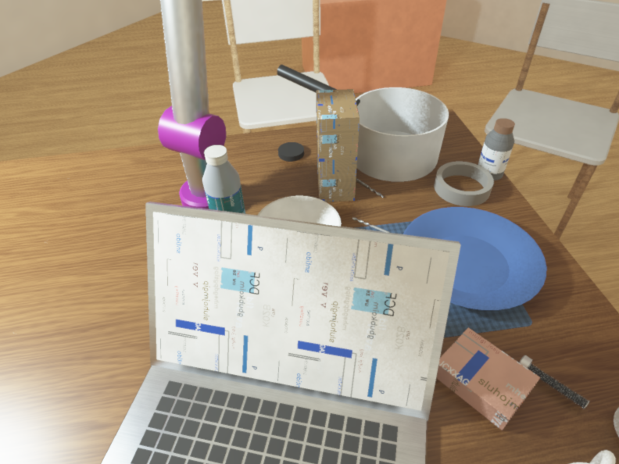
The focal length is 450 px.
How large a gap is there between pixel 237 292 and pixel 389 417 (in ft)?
0.697

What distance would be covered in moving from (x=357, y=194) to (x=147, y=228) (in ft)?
1.281

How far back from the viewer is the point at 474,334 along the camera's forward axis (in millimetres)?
535

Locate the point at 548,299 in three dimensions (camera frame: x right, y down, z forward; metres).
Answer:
(0.322, 0.091, 0.604)

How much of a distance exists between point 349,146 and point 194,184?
0.823 ft

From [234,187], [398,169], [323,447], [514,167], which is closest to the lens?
[323,447]

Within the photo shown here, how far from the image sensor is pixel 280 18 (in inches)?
77.57

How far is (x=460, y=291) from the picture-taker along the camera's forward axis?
61.0cm

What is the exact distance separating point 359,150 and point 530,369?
1.456ft

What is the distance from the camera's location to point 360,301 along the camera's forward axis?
1.505ft

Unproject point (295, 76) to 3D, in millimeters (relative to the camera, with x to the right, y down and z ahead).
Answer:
(-28, -296, 850)

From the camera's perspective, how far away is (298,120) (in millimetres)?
1883

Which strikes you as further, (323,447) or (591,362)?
(591,362)

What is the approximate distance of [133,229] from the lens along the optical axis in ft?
2.376

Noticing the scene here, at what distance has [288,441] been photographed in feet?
1.531

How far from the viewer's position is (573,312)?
0.589 m

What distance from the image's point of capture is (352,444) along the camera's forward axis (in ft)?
1.520

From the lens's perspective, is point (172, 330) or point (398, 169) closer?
point (172, 330)

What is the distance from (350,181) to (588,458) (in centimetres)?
47.0

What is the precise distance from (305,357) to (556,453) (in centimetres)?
27.8

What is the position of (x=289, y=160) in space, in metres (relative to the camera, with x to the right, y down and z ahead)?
(-0.038, -0.135, 0.846)

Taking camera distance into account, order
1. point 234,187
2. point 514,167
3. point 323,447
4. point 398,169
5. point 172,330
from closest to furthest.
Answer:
point 323,447
point 172,330
point 234,187
point 398,169
point 514,167

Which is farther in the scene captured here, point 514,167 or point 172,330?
point 514,167
